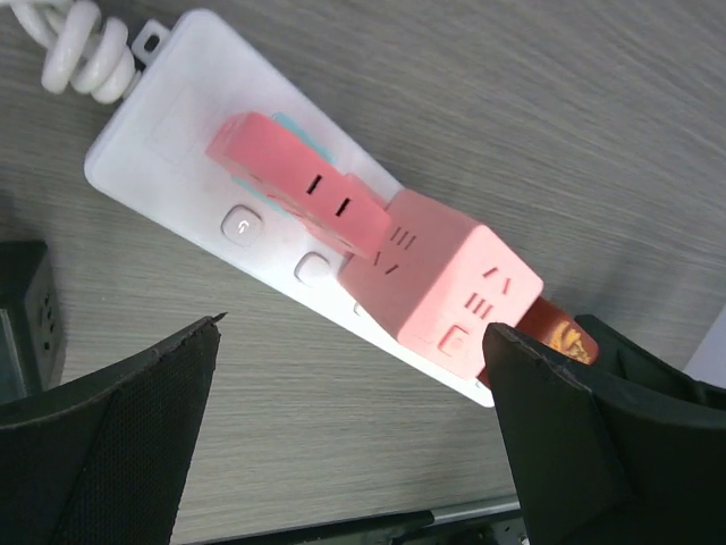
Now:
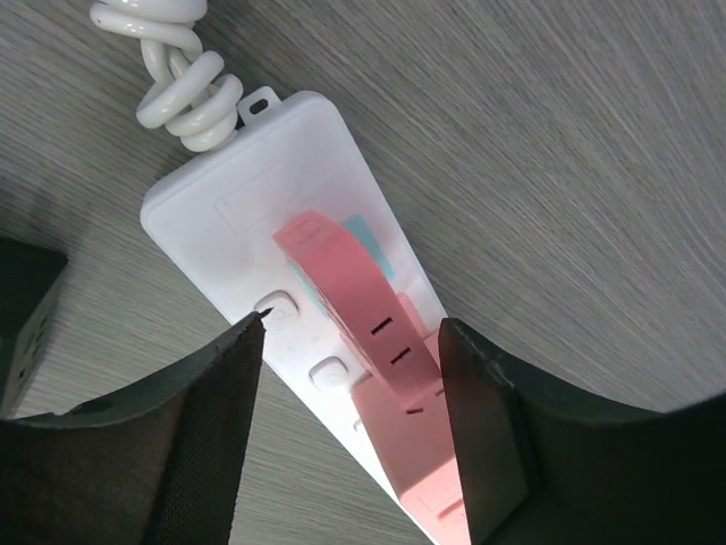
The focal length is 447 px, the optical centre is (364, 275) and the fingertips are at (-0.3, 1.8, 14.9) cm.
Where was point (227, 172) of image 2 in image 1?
[143, 109]
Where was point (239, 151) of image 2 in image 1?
[146, 85]
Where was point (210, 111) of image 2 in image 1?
[103, 56]
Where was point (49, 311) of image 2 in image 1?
[49, 291]
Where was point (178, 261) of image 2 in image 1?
[136, 206]
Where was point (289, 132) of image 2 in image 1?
[184, 52]
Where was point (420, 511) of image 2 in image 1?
[420, 348]
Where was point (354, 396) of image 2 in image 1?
[343, 282]
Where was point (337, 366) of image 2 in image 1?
[317, 259]
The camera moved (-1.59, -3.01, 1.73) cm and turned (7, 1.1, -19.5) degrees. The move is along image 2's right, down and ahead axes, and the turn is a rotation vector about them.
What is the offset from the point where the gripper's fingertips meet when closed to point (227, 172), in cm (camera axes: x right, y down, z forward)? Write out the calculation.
Match in image 1: (143, 109)
Lens distortion: small
With the camera's turn undone = (143, 109) rotated by (-7, -1.1, 19.5) degrees = (200, 105)
Disparity in y = 105 − 172 = -67 px
Pixels from centre = 105 − 275 = -170 px
Depth = (focal length × move down − pixels from centre × move ahead) ÷ disparity = (447 × (-3.01) − (-170) × 1.73) ÷ (-67) = (-1345.47 − (-294.1)) ÷ (-67) = -1051.37 ÷ (-67) = 15.7 cm
Right of the camera = (x − centre x) × depth ÷ focal length = (227 − 364) × 15.7 ÷ 447 = -4.8 cm
Down from the camera = (y − centre y) × depth ÷ focal length = (172 − 275) × 15.7 ÷ 447 = -3.6 cm
Offset = (right, down, depth) − fingertips = (-4.8, -3.6, 15.7) − (-0.3, 1.8, 14.9) = (-4.5, -5.4, 0.8) cm
Between the fingers? no
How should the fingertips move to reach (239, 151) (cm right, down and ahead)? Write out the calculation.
Match in image 1: (146, 85)
Lens distortion: small
With the camera's turn undone = (146, 85) rotated by (-7, -1.1, 19.5) degrees = (211, 85)
Disparity in y = 85 − 151 = -66 px
Pixels from centre = 85 − 275 = -190 px
Depth = (focal length × move down − pixels from centre × move ahead) ÷ disparity = (447 × (-3.01) − (-190) × 1.73) ÷ (-66) = (-1345.47 − (-328.7)) ÷ (-66) = -1016.77 ÷ (-66) = 15.4 cm
Right of the camera = (x − centre x) × depth ÷ focal length = (239 − 364) × 15.4 ÷ 447 = -4.3 cm
Down from the camera = (y − centre y) × depth ÷ focal length = (151 − 275) × 15.4 ÷ 447 = -4.3 cm
Offset = (right, down, depth) − fingertips = (-4.3, -4.3, 15.4) − (-0.3, 1.8, 14.9) = (-4.0, -6.1, 0.5) cm
Between the fingers? no
